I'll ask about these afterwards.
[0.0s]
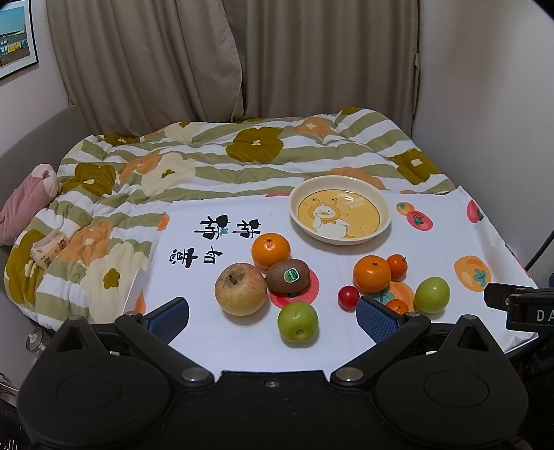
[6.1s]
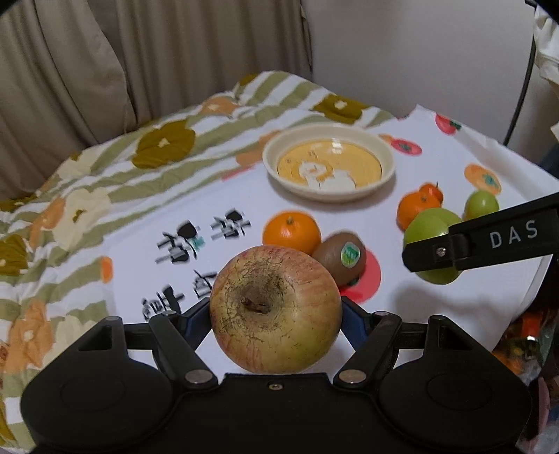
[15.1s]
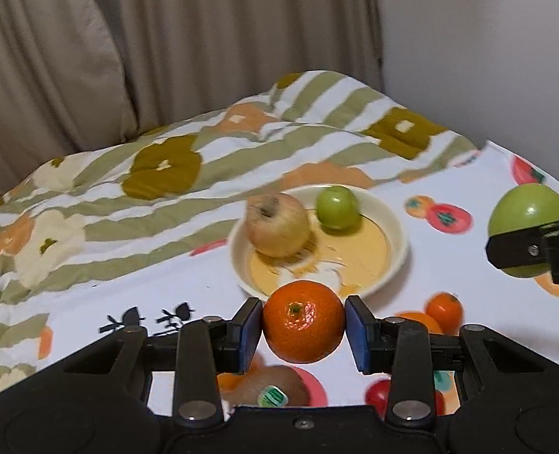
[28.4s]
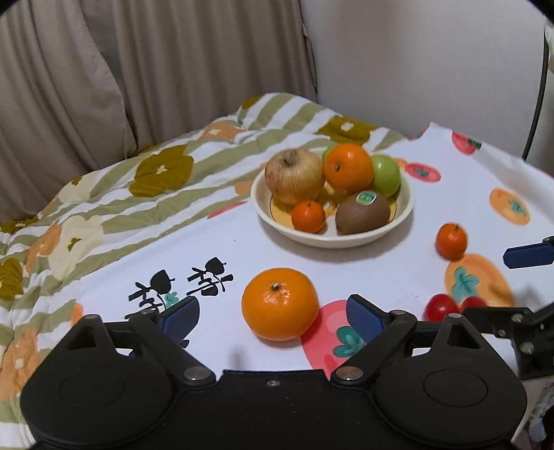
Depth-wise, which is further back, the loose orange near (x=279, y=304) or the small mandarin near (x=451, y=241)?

That's the small mandarin.

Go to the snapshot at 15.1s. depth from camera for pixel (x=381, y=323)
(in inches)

Depth: 4.4 inches.

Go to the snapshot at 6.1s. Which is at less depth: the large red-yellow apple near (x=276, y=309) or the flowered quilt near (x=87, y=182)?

The large red-yellow apple, by the look of it.

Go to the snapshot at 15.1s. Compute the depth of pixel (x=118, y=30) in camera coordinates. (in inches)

Its depth is about 41.6 inches.

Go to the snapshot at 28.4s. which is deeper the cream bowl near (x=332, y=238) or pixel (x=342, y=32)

Pixel (x=342, y=32) is the more distant one.

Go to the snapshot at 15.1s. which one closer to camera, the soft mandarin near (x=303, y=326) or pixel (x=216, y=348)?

That would be pixel (x=216, y=348).

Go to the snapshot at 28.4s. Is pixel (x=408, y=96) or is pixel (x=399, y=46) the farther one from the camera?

The farther one is pixel (x=408, y=96).

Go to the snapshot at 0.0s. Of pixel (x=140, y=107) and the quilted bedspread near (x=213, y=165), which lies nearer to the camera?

Looks like the quilted bedspread near (x=213, y=165).

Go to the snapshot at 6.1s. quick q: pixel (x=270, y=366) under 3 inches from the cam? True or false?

false

